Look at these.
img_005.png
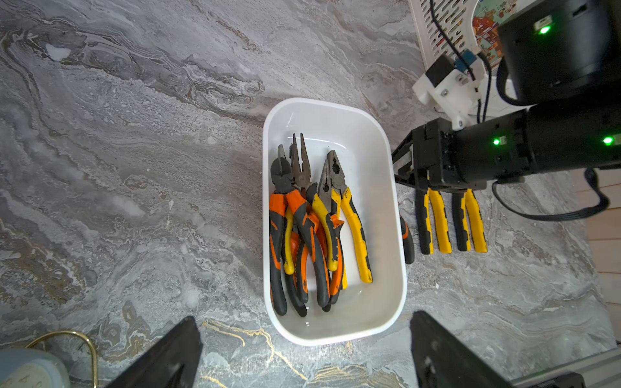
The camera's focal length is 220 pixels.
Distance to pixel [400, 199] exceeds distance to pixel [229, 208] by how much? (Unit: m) Approximately 0.084 m.
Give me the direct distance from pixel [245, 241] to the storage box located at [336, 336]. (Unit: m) Approximately 0.137 m.
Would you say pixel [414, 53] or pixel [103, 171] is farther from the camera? Pixel [414, 53].
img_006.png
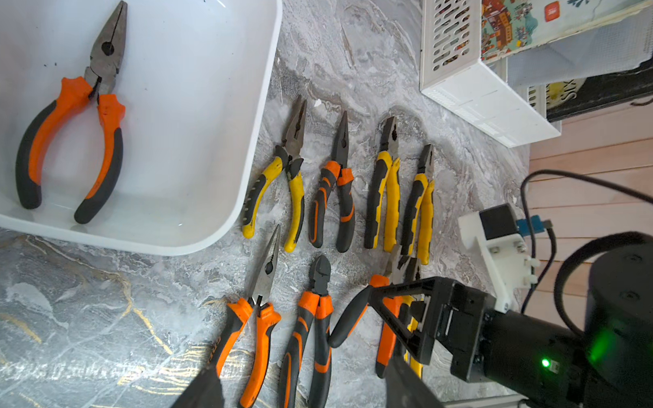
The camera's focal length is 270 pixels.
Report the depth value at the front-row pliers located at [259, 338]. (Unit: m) Approximately 0.250 m.
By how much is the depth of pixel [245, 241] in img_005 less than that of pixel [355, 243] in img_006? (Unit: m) 0.087 m.
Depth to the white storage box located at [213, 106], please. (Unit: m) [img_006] Approximately 0.255 m.
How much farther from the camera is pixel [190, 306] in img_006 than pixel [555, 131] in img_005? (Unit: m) 0.068 m.
